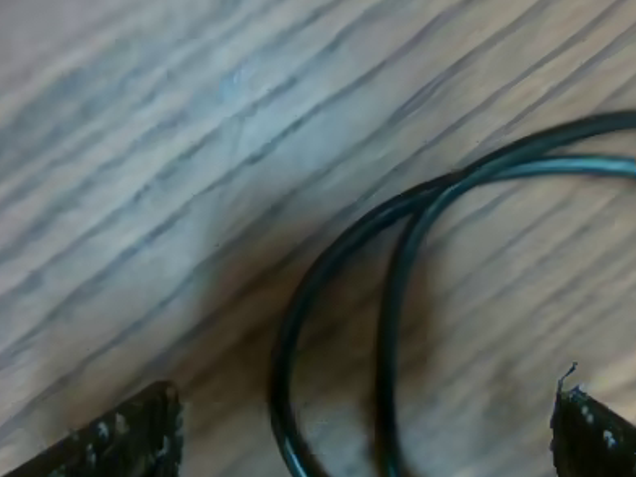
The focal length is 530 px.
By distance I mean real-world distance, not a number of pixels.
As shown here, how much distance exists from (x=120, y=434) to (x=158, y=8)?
8.6 cm

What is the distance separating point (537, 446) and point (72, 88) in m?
0.132

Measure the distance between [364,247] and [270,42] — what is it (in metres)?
0.050

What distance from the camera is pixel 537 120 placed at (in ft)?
0.392

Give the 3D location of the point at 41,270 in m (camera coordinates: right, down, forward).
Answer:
(-0.057, 0.006, 0.116)

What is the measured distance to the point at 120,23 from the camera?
0.115 m

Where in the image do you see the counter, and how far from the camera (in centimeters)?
(99, 98), 11.5 centimeters

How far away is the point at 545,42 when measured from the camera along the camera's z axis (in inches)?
4.69

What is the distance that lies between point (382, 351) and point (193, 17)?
0.275ft

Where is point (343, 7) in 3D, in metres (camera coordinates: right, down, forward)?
(0.006, -0.052, 0.117)

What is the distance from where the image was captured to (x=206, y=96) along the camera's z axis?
11.6cm

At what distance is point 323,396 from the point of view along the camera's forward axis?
11.9cm

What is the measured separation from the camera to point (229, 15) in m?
0.116

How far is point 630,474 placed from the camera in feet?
0.222

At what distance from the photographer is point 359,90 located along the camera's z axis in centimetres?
11.8
